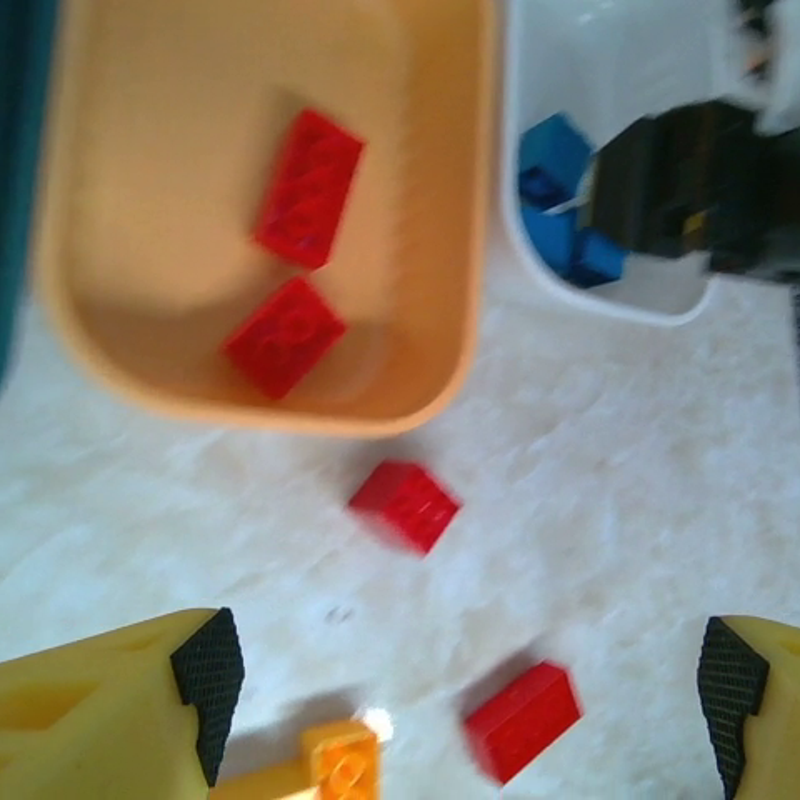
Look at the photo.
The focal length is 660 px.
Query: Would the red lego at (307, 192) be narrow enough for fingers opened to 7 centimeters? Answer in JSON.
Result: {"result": true}
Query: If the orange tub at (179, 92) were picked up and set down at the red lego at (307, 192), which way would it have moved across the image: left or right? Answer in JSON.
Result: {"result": "right"}
